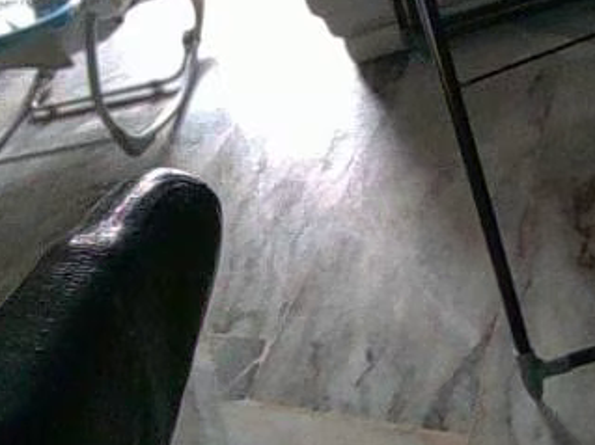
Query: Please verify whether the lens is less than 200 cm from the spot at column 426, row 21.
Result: Yes
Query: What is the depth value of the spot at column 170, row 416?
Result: 8.9 cm
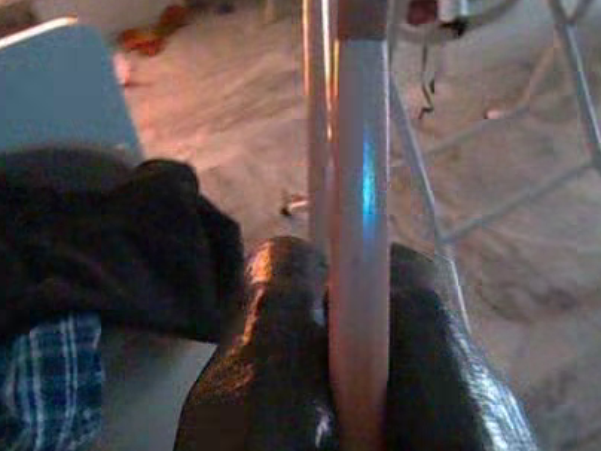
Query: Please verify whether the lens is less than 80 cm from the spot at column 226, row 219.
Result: Yes
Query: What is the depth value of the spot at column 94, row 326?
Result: 26.3 cm
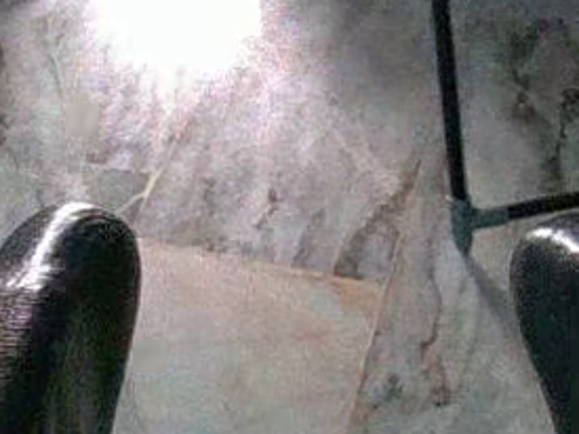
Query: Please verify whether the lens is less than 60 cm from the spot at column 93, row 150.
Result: No
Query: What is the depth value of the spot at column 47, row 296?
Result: 7.6 cm
